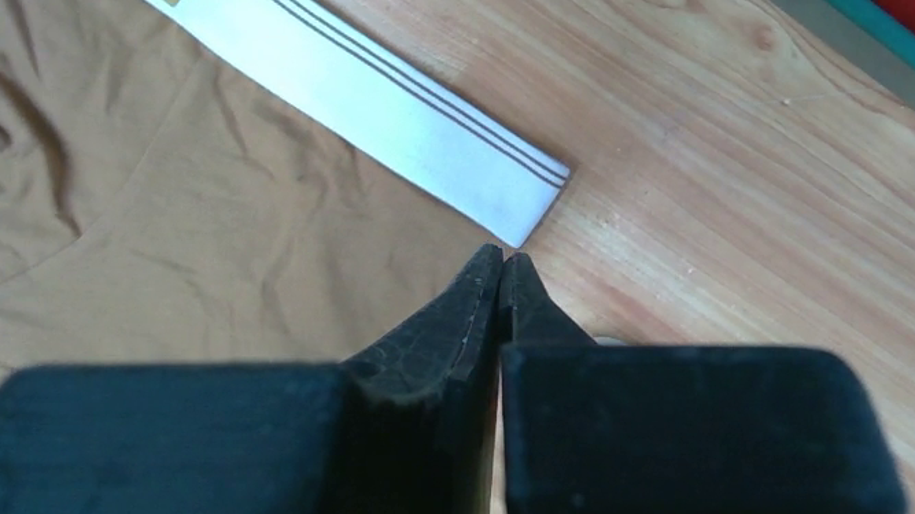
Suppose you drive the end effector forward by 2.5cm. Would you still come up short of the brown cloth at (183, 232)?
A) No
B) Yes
B
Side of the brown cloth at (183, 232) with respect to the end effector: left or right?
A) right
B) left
B
